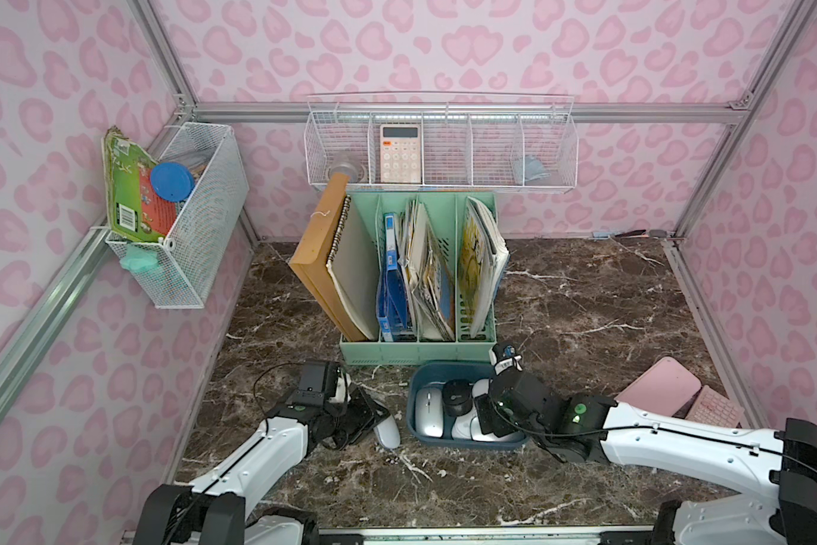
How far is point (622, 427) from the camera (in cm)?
54.1
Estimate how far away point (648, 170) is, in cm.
111.3
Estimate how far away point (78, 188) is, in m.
0.693
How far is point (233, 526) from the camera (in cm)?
41.9
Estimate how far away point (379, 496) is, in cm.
81.5
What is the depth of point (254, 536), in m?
0.558
